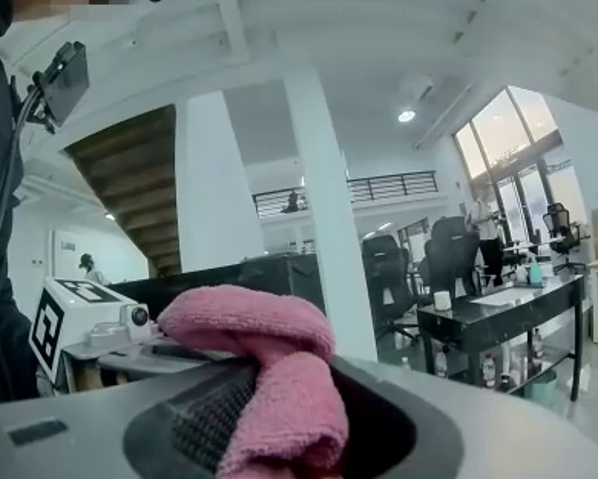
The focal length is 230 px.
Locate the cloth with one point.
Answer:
[262, 427]

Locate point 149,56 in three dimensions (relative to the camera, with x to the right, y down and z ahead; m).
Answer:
(-1.141, -1.437, 1.321)

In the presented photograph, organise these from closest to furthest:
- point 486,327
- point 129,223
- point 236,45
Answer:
point 486,327 → point 236,45 → point 129,223

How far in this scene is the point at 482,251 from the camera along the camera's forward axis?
1.76 metres

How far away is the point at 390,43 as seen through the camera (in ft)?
4.79

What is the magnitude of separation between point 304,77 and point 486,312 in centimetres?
172.4

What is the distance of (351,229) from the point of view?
1.22 m

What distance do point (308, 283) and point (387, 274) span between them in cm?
97.0

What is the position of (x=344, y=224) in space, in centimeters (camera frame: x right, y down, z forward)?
(24.1, -7.8, 122.2)

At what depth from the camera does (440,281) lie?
6.098 ft

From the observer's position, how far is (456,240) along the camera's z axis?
5.718 feet

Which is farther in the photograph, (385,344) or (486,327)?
(385,344)

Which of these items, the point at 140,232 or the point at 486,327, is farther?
the point at 140,232

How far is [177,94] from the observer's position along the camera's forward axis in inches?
60.44

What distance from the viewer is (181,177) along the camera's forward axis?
1.52 metres

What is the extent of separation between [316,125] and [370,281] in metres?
1.60

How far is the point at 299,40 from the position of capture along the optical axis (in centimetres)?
142.6

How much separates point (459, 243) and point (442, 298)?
2.689 ft
